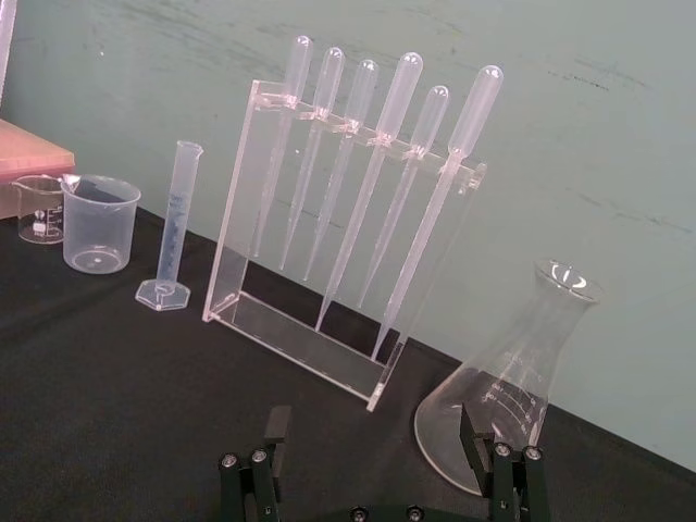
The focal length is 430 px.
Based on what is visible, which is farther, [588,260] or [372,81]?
[588,260]

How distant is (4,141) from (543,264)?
466mm

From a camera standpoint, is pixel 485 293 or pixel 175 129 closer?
pixel 485 293

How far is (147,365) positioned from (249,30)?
21.49 inches

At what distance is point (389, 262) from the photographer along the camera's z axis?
66.4 cm

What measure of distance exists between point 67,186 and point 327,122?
21.7 cm

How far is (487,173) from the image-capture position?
584 mm

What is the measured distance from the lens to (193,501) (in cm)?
22.1

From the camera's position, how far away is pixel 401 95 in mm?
256

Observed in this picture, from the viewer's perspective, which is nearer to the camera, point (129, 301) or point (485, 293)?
point (129, 301)

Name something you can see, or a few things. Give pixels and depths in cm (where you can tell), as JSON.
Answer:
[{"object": "beaker", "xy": [101, 223]}, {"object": "flask", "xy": [511, 381], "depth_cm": 26.1}, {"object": "pipette stand", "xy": [245, 216], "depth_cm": 32.4}]

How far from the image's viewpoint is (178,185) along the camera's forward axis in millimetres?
308

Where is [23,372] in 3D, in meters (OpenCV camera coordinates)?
(-0.197, 0.063, 0.254)

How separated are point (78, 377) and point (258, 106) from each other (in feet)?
0.670

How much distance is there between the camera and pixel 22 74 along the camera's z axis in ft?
2.657

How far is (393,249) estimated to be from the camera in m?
0.647

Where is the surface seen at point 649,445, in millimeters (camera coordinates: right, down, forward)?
(438, 261, 624)

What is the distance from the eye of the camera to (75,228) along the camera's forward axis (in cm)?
32.9
